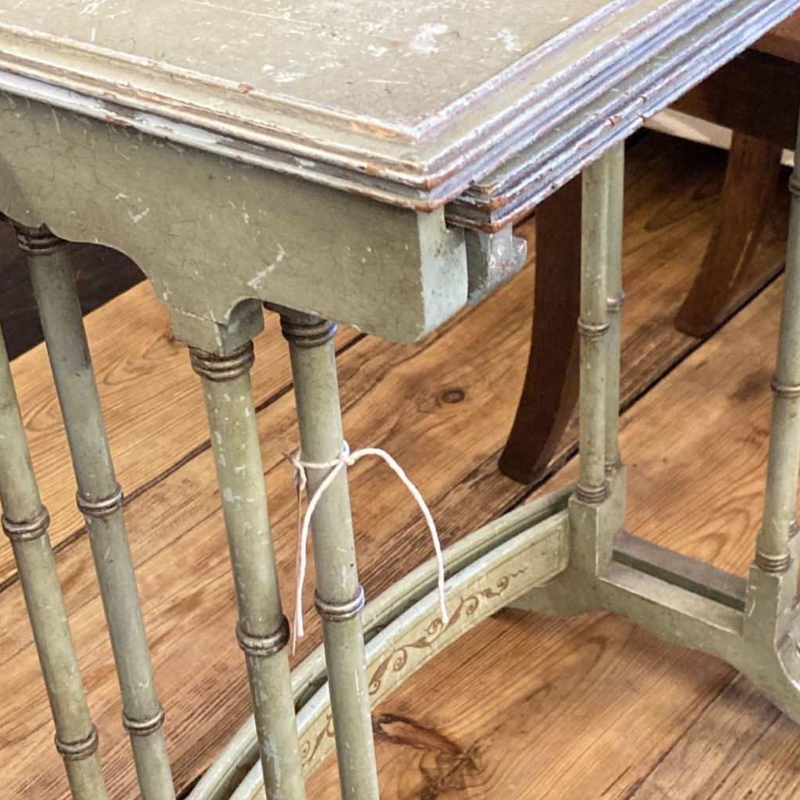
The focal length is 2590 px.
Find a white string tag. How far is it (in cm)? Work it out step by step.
Position in the image: (314, 503)
Edges: (299, 453), (444, 625)
Size in the image = sqrt((444 - 299)^2 + (625 - 453)^2) = 225 px
Real size ≈ 9.7 cm
Distance from the camera = focal length * real size / size in the image = 2590 * 9.7 / 225 = 111.7 cm
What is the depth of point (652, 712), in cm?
171.7
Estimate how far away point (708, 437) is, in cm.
198.7
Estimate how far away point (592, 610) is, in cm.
178.2
